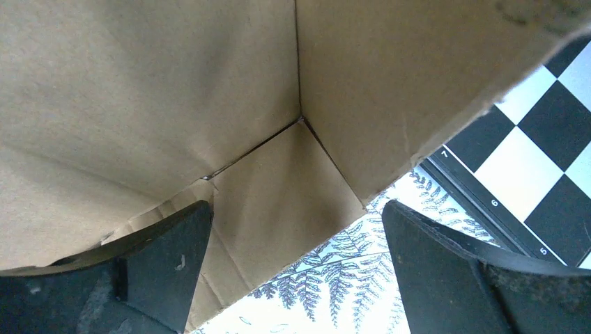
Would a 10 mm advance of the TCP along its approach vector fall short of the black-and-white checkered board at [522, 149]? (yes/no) Yes.
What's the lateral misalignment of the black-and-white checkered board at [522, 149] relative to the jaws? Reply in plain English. The lateral shift required before the jaws line up with the black-and-white checkered board at [522, 149] is 117 mm to the right.
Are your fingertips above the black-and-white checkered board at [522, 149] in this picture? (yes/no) No.
